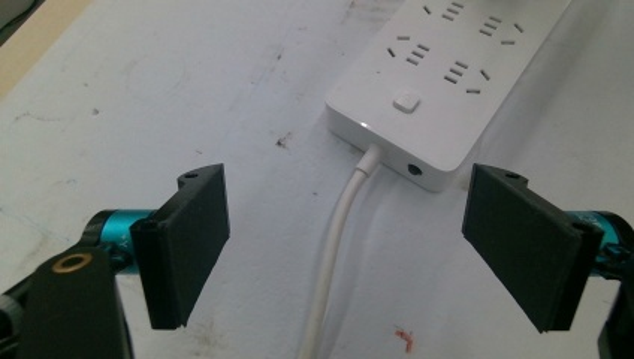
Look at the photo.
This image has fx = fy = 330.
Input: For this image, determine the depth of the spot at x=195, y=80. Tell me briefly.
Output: About 251 mm from the camera.
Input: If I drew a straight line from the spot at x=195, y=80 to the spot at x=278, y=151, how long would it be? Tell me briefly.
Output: Roughly 97 mm in a straight line.
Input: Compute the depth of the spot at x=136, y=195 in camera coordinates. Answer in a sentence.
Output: I'd say 219 mm.
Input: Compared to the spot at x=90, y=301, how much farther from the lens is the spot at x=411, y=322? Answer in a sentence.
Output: The spot at x=411, y=322 is farther by 113 mm.
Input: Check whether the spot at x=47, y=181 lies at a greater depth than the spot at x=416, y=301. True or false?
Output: true
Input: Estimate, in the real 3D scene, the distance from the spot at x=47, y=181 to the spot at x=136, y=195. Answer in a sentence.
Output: I get 76 mm.
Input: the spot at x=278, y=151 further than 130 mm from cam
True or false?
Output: true
